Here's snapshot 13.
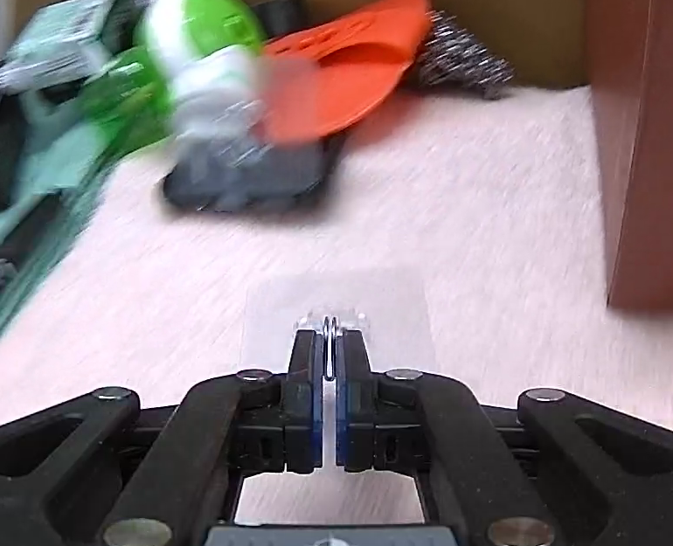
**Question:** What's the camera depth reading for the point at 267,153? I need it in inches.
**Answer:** About 9.5 in.

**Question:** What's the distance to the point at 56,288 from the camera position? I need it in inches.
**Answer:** About 9.2 in.

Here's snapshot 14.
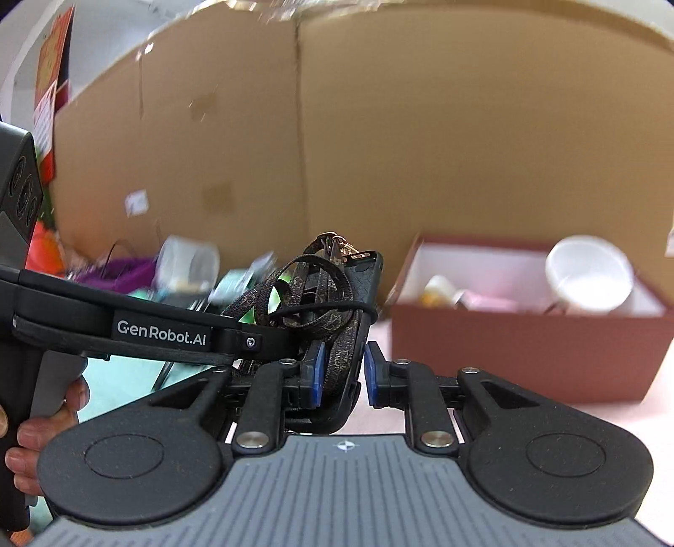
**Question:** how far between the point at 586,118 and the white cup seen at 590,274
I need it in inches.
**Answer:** About 8.0 in.

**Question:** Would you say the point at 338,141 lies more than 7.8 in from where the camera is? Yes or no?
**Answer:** Yes.

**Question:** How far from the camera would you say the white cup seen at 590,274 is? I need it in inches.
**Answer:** About 12.5 in.

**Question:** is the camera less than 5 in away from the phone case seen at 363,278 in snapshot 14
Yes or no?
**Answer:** No.

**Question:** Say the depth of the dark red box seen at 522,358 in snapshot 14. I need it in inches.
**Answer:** About 8.7 in.

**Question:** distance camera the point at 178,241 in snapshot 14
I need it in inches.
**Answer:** About 18.0 in.

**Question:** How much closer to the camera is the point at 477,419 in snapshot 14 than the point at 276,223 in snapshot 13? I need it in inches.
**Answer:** 6.9 in.

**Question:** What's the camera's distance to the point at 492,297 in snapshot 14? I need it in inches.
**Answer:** About 15.5 in.

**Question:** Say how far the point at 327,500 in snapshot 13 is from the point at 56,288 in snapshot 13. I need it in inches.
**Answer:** About 5.5 in.

